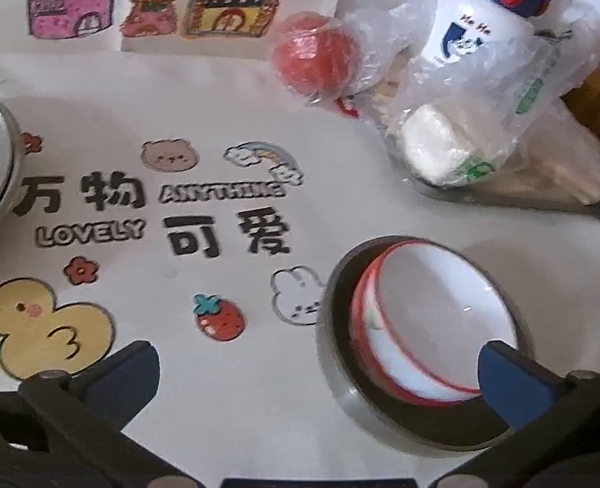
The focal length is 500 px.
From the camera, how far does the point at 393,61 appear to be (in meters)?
0.417

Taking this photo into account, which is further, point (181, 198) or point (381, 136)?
point (381, 136)

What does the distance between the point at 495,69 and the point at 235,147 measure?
0.221m

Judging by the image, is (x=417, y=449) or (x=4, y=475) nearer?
(x=4, y=475)

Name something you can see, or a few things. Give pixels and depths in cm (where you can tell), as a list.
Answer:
- white water bottle (478, 15)
- red ball (313, 52): 38.6 cm
- dark steel dish (339, 365): 21.1 cm

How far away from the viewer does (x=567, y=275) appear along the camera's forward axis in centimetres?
39.3

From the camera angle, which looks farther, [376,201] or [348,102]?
[348,102]

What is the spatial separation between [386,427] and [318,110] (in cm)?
30.1

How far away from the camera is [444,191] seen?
0.384m

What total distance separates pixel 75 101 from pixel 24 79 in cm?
5.1

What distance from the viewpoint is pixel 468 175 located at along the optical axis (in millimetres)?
367

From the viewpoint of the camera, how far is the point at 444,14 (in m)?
0.416

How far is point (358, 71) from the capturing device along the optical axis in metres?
0.406

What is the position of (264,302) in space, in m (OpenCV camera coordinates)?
(-0.020, 0.033, 0.281)

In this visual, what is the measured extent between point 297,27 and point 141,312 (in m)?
0.269

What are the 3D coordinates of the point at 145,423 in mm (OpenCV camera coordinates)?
(-73, 84, 214)

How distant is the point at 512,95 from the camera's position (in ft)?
1.159

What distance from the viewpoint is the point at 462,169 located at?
14.26 inches
